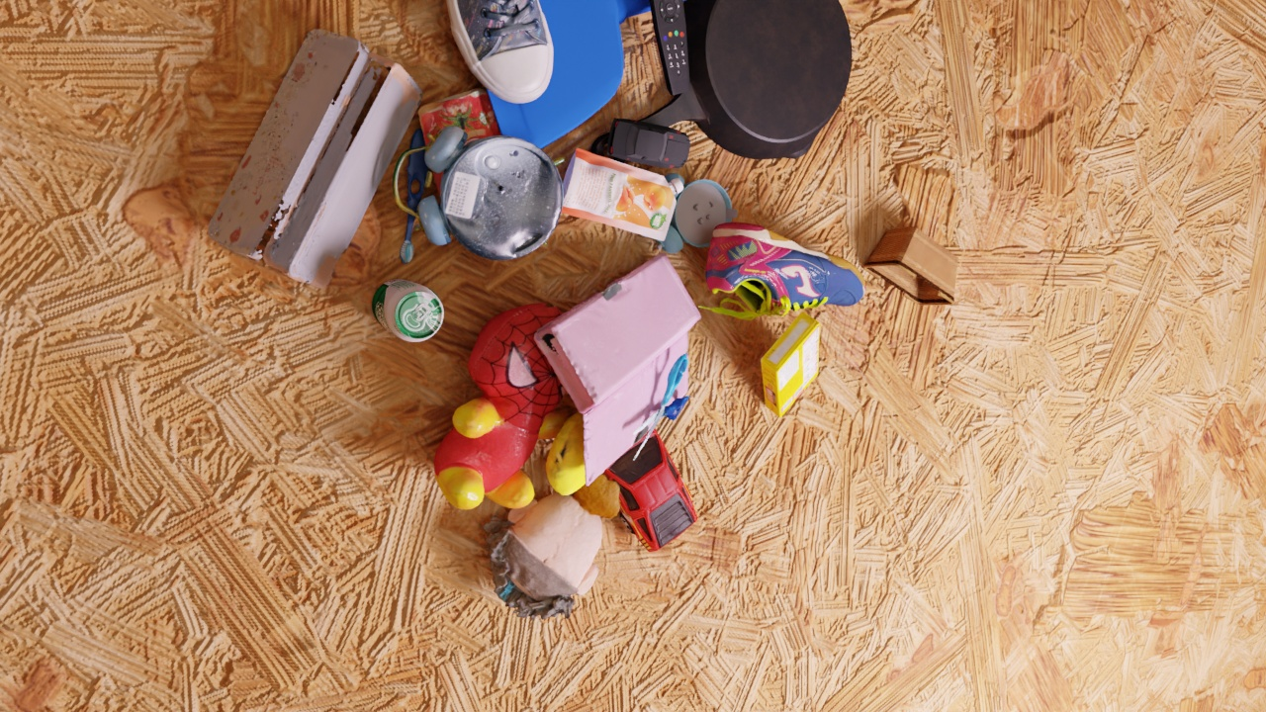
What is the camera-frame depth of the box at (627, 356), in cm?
93.6
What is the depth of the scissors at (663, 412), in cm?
97.5
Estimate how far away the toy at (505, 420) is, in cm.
91.1
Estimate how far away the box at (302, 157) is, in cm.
82.7
